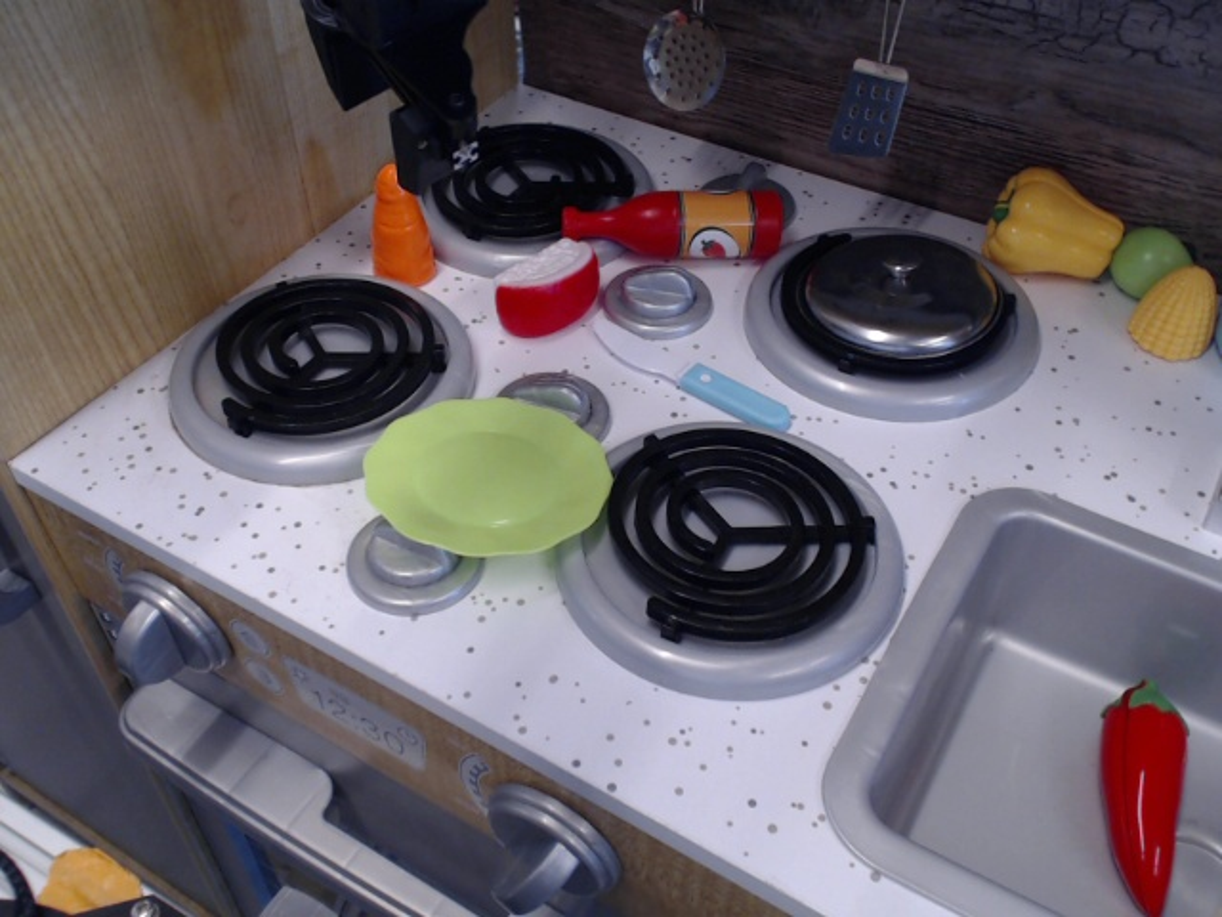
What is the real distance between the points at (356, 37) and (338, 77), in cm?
6.3
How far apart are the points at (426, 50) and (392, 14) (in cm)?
2.2
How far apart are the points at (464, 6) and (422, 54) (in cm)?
2.3
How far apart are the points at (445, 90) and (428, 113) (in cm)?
1.3
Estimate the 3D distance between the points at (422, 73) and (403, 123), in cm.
2.0
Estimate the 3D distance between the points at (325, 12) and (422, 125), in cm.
6.2
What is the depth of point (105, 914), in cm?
28.3
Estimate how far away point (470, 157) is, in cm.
42.7
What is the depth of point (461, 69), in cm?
40.8
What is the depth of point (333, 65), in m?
0.46
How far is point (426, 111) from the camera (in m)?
0.41
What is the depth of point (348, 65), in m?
0.47
